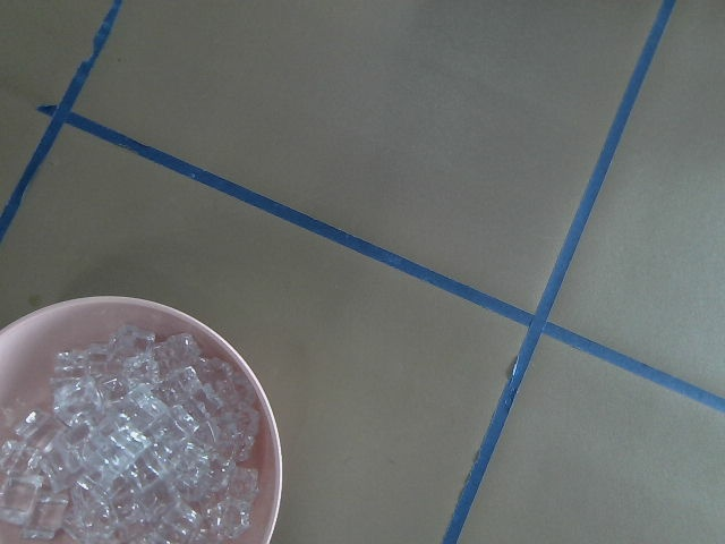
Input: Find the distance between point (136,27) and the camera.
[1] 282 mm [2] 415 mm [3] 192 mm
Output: [2]
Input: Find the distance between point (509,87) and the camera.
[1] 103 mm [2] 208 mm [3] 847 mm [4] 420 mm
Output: [4]
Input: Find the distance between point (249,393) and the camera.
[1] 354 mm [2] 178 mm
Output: [1]
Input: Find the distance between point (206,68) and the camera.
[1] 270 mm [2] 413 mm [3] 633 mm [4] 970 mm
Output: [2]
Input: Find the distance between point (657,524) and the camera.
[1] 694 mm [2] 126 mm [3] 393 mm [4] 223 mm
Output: [3]
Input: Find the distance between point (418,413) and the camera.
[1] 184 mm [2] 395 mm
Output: [2]
